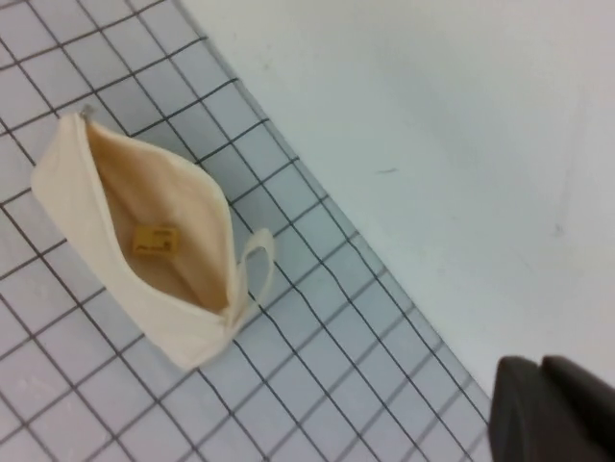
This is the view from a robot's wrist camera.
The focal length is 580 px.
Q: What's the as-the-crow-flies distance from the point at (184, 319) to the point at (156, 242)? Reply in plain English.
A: distance from the point at (184, 319) to the point at (156, 242) is roughly 10.4 centimetres
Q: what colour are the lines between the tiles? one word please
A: black
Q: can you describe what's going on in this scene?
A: a cream fabric bag with a loop sits on a tiled surface, with a small yellowish item inside it. a big plain white area fills the upper right, and part of something dark, probably the gripper, shows in the bottom right corner.
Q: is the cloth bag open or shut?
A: it's open
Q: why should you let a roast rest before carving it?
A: resting helps the meat hold on to its juices when you cut it.
